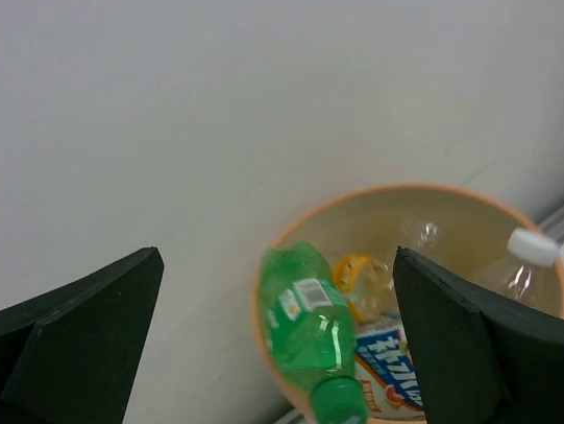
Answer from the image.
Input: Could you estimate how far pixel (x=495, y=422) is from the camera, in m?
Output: Roughly 0.076 m from the viewpoint.
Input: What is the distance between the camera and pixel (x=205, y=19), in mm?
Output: Pixel (x=205, y=19) sits about 304 mm away.
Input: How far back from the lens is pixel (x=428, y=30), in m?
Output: The camera is 0.408 m from pixel (x=428, y=30).
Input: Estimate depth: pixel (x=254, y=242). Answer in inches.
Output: Estimated at 16.2 in.
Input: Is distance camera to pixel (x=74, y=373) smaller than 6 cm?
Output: No.
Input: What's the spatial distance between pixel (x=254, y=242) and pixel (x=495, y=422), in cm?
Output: I get 34.2 cm.
